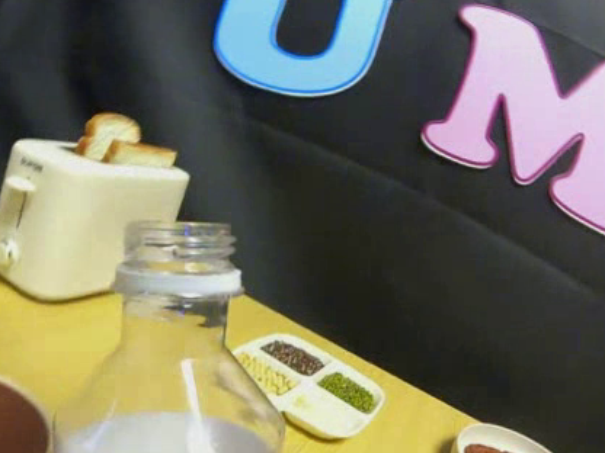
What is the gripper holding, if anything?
No gripper is visible, so nothing can be seen being held.
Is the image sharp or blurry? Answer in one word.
Blurry
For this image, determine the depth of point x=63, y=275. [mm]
439 mm
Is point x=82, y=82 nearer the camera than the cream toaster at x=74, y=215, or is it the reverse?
the cream toaster at x=74, y=215
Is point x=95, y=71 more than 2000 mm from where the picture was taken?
no
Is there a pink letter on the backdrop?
Yes, a pink letter is on the dark backdrop.
